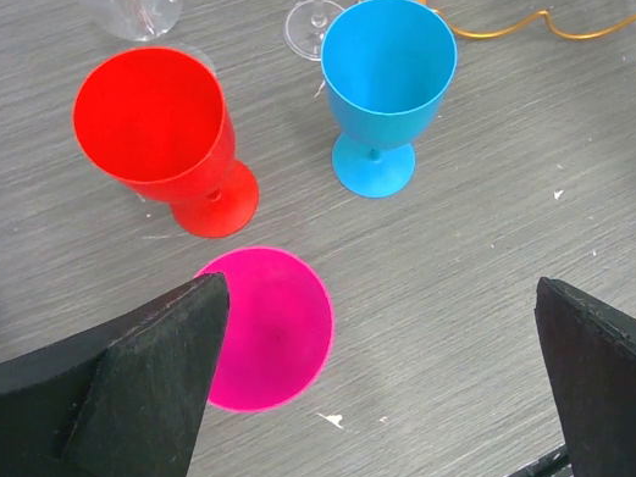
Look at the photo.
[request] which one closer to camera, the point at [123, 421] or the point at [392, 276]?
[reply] The point at [123, 421].
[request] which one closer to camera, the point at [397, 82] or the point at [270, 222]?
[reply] The point at [397, 82].
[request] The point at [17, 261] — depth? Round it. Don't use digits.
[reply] Forty-six centimetres.
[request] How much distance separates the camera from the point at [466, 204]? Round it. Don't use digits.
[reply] Forty-six centimetres.
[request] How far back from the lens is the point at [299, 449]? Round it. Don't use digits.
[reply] Forty-two centimetres.
